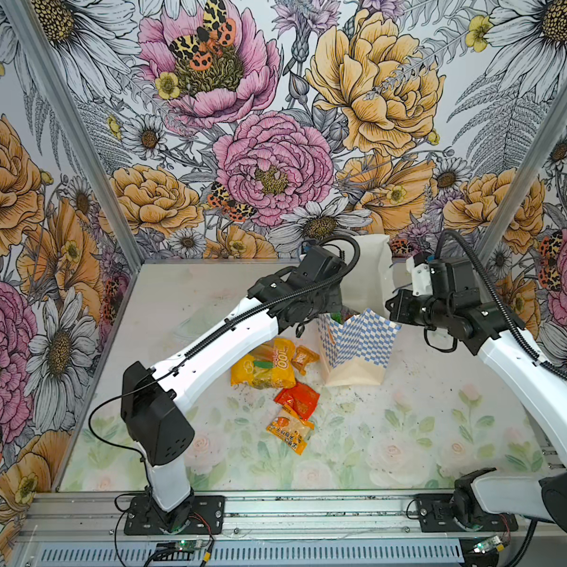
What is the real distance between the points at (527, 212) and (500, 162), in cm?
16.6
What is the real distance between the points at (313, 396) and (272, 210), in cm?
56.9
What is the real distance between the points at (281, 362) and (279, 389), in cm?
7.7
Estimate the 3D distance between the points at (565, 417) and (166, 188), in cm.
104.0
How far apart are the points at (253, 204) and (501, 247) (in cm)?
81.2
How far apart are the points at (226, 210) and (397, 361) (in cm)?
67.3
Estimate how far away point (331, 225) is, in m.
1.16
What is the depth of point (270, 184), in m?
1.05
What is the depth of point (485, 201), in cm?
110.3
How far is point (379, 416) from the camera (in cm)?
89.6
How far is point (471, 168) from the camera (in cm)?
101.6
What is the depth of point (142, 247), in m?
1.22
